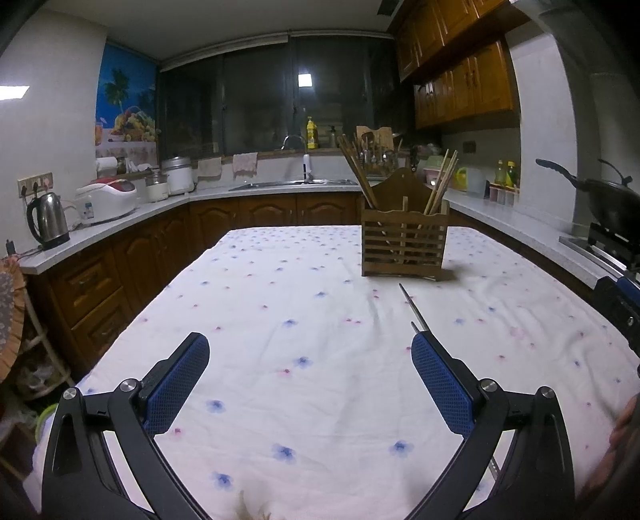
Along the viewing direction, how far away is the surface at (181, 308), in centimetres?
32.8 centimetres
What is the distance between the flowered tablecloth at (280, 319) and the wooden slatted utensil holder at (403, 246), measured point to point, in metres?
0.225 metres
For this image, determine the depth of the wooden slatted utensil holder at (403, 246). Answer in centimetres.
38.0 centimetres
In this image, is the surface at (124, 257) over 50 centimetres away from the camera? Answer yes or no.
Yes
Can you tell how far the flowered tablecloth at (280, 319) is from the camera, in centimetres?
30.7 centimetres
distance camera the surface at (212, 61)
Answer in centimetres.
162.4 centimetres
